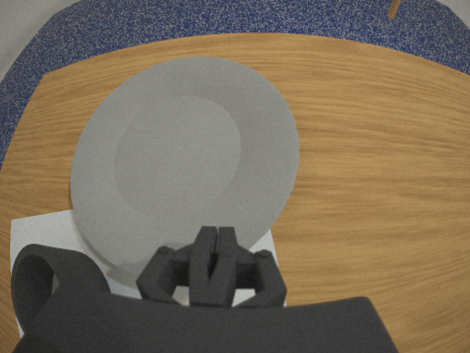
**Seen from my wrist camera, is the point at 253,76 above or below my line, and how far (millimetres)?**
up 95 mm

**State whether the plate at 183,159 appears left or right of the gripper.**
left

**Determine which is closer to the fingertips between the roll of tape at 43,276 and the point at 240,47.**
the roll of tape

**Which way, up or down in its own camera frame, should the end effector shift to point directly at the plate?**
up

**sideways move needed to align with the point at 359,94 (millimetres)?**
right 137 mm

